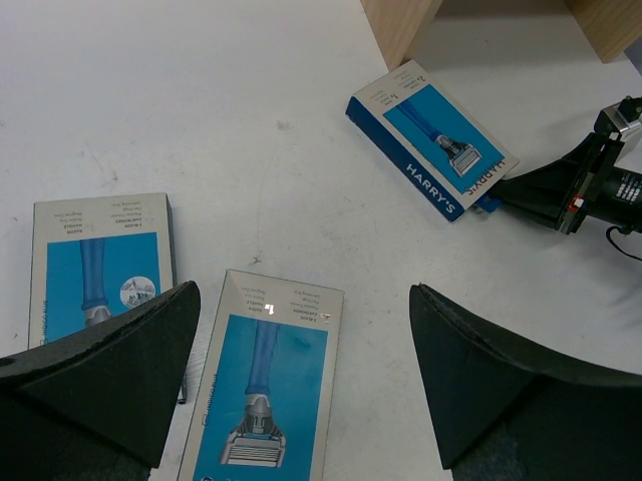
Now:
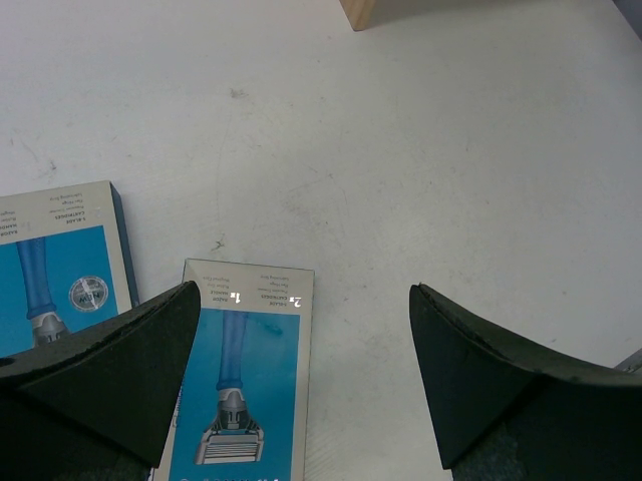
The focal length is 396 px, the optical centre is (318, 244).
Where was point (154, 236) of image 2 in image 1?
[198, 248]
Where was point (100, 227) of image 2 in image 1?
[154, 234]
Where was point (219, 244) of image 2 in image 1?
[256, 259]
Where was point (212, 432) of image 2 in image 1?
[237, 434]
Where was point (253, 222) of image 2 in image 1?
[289, 243]
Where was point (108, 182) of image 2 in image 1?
[164, 194]
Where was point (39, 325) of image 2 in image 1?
[91, 316]
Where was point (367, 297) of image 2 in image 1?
[391, 322]
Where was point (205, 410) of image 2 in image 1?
[233, 412]
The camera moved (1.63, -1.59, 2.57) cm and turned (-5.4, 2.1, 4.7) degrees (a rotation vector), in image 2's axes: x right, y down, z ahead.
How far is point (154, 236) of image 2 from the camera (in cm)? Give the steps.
In image 1: (198, 248)
Lens distortion: small
With the camera's turn undone = (198, 248) rotated by (5.4, -2.1, -4.7) degrees = (181, 221)
Shift in x = 181 − 154 = 27 px
Pixels from centre = 181 − 318 = -137 px
Depth = (focal length × move right − pixels from centre × move ahead) / shift = (396 × 1.63 − (-137) × 2.57) / 27 = (645.48 − (-352.09)) / 27 = 997.57 / 27 = 36.9 cm
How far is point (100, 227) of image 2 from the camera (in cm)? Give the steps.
In image 1: (154, 234)
Lens distortion: small
With the camera's turn undone = (154, 234) rotated by (5.4, -2.1, -4.7) degrees = (134, 210)
Shift in x = 134 − 100 = 34 px
Pixels from centre = 134 − 318 = -184 px
Depth = (focal length × move right − pixels from centre × move ahead) / shift = (396 × 1.63 − (-184) × 2.57) / 34 = (645.48 − (-472.88)) / 34 = 1118.36 / 34 = 32.9 cm
